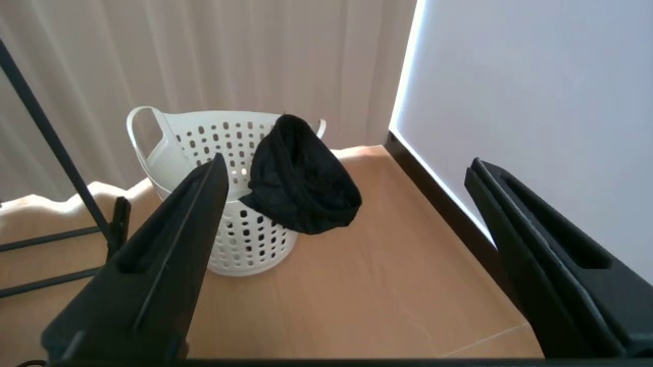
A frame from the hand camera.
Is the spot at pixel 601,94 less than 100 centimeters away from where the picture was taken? Yep.
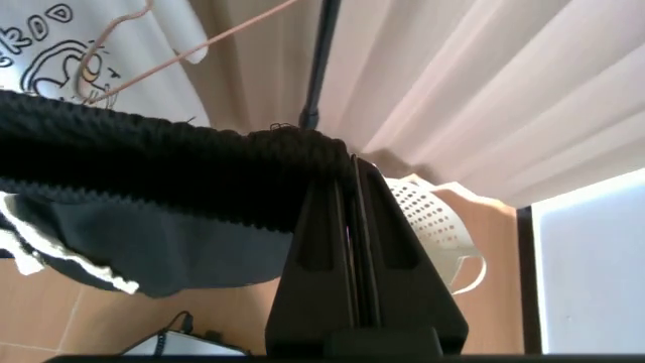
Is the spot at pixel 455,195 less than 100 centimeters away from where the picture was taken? Nope.
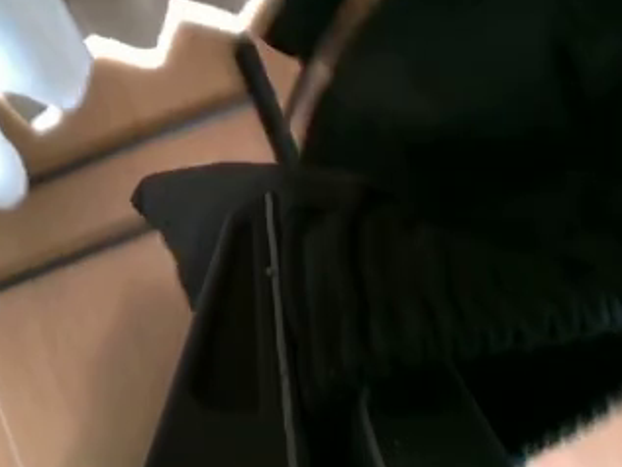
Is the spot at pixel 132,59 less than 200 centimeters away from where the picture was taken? Yep.
